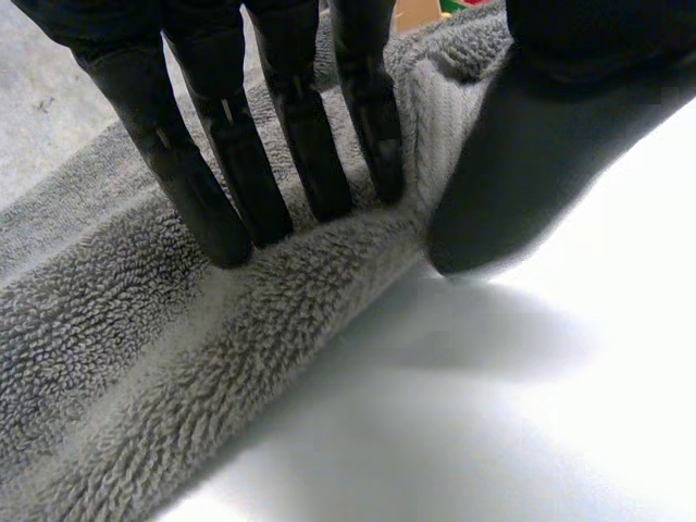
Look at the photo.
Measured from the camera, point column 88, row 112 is 0.642 m away.
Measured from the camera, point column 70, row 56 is 0.622 m away.
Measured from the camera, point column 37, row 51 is 0.587 m away.
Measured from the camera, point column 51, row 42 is 0.603 m away.
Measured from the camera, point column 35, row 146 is 0.584 m away.
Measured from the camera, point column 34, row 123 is 0.585 m away.
